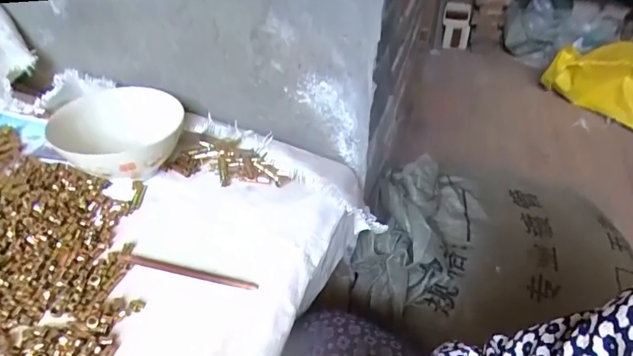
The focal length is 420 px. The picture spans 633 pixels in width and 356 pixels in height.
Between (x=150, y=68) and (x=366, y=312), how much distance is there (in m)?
0.483

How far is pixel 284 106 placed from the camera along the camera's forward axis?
20.73 inches

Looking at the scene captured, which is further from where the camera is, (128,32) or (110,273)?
(128,32)

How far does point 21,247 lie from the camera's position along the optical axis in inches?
17.21

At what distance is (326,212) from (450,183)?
471mm

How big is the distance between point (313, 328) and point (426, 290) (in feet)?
1.100

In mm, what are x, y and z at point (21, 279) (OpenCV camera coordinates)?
(-290, 100, 416)

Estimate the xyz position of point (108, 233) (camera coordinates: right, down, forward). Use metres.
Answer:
(-0.226, 0.060, 0.459)

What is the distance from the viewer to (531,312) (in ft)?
2.347

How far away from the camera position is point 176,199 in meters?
0.504

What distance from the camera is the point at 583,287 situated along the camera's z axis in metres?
0.731

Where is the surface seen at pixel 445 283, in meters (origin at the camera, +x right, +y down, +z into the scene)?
(0.210, 0.173, 0.691)

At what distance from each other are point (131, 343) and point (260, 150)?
0.817ft

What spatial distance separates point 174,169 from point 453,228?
1.670 feet

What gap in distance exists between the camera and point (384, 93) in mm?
767

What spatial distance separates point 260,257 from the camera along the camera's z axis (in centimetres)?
43.0

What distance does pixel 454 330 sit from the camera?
0.673m

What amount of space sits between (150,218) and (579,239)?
0.734 metres

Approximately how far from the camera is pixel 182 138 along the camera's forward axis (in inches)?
22.74

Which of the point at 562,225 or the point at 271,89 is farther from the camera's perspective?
the point at 562,225

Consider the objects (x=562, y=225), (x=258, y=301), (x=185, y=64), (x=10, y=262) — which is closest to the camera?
(x=258, y=301)

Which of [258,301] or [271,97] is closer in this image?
[258,301]

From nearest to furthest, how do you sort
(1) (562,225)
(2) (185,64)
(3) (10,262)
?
(3) (10,262)
(2) (185,64)
(1) (562,225)
